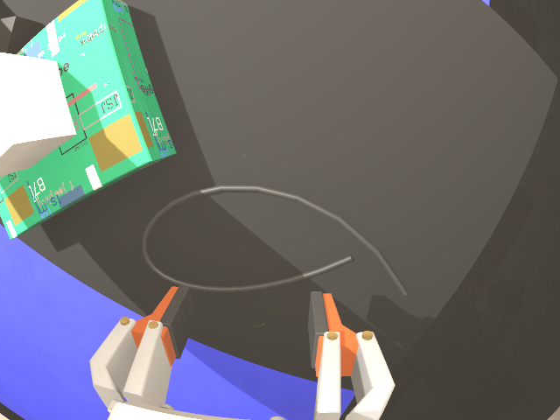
The depth of the cube at column 12, row 115 is 0.094m.
The depth of the box at column 97, row 113 is 0.141m.
The depth of the point at column 294, row 177 is 0.193m.
